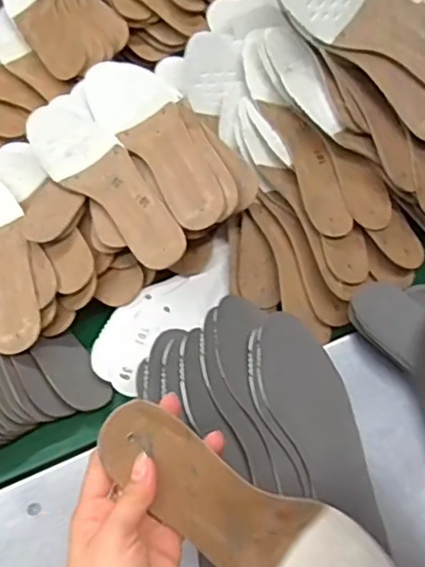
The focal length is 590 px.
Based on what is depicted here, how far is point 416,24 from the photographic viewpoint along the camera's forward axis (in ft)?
2.12

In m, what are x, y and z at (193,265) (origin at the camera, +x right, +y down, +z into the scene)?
(-0.020, -0.018, 0.639)

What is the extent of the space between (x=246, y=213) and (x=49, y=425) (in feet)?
1.00

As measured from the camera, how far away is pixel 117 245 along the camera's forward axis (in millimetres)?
611

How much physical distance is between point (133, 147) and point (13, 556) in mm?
425

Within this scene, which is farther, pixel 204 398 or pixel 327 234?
pixel 327 234

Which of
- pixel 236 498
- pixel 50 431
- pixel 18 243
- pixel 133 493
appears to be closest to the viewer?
pixel 133 493

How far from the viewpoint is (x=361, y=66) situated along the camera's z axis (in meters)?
0.65

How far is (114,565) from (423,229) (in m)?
0.51

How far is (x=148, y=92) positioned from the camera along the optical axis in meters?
0.68

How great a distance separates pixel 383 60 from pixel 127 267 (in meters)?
0.35

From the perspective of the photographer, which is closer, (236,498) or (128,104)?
(236,498)

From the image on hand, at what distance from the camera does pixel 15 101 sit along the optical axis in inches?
32.35

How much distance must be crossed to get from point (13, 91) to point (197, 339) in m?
0.50

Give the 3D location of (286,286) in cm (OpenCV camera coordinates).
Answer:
(7.8, 0.3, 62.0)

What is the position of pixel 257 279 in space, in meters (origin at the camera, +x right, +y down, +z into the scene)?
(0.048, -0.004, 0.638)

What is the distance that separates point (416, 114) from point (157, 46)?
379 millimetres

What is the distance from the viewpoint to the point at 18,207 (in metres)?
0.68

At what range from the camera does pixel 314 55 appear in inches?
26.19

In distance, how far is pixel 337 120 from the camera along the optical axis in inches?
25.21

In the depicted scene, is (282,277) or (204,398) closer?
(204,398)

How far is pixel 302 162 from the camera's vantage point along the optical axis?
64.1 cm

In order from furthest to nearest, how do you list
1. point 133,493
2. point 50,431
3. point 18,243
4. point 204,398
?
point 18,243, point 50,431, point 204,398, point 133,493
